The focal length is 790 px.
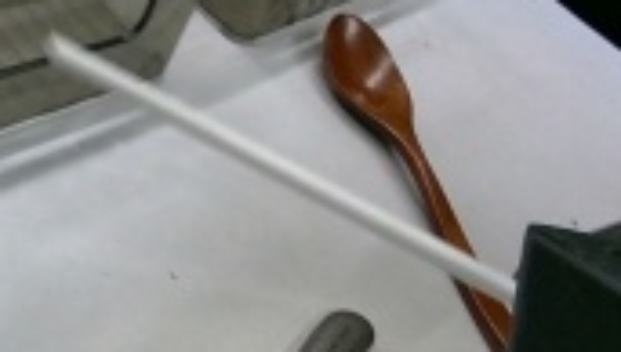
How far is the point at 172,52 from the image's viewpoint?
320mm

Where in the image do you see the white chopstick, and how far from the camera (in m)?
(256,157), 0.319 m

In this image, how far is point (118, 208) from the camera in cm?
27.2

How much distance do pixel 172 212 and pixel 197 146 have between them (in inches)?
1.51

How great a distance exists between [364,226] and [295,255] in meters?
0.041

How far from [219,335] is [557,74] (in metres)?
0.312

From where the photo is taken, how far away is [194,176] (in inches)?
11.86

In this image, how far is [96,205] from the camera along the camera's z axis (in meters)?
0.268

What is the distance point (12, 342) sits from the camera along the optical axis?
0.218 metres

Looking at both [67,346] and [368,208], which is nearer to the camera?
[67,346]

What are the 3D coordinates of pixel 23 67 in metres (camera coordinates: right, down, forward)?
(-0.094, -0.036, 0.248)

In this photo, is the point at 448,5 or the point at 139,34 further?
the point at 448,5

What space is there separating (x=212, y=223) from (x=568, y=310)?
0.683ft

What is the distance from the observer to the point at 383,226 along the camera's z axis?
0.321m

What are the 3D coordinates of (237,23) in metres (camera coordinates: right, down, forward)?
(-0.035, -0.071, 0.369)

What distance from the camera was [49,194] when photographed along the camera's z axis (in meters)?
0.261

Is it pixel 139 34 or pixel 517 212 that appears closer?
pixel 139 34

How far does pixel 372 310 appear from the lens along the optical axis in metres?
0.299
